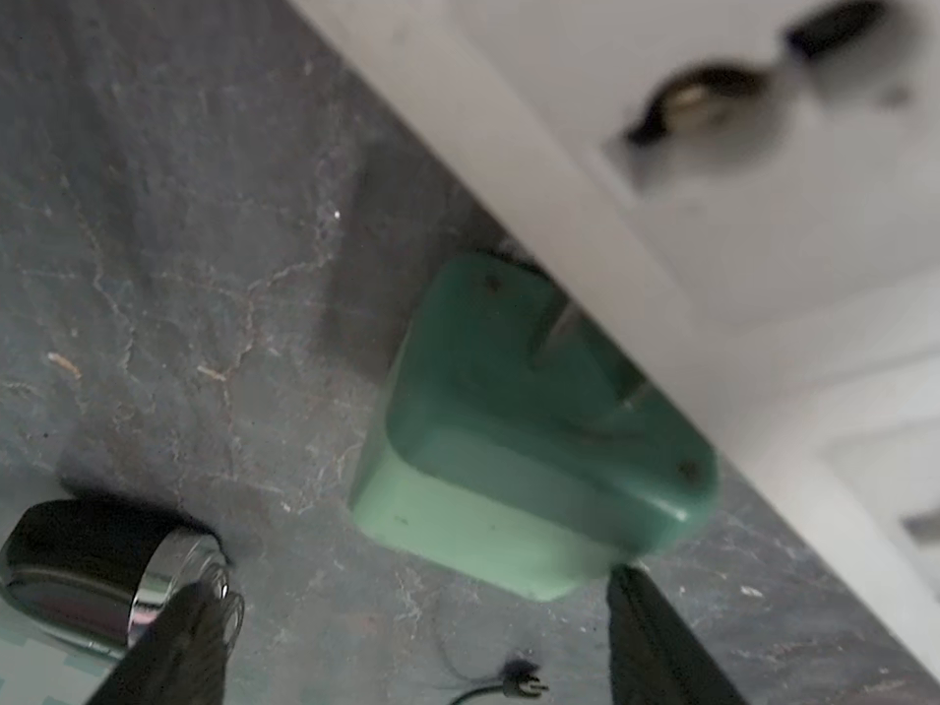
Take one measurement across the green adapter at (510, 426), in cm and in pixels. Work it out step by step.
Physical size ≈ 4.3 cm
Edge pixels: (387, 381), (713, 502)
Apparent size = √((713 - 387)² + (502 - 381)²) = 348 px
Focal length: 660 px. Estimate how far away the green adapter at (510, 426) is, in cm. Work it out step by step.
Depth = focal length × physical size / apparent size = 660 × 4.3 / 348 = 8.2 cm
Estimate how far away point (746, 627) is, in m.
0.161
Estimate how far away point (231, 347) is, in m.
0.131
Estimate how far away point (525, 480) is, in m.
0.084
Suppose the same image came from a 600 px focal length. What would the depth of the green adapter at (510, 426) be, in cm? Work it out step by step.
Depth = focal length × physical size / apparent size = 600 × 4.3 / 348 = 7.4 cm
